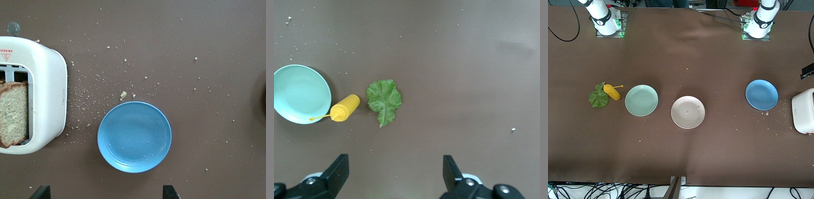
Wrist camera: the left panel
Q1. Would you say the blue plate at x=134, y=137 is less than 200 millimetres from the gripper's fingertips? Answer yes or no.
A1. No

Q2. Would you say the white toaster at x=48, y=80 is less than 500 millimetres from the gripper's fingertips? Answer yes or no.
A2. Yes

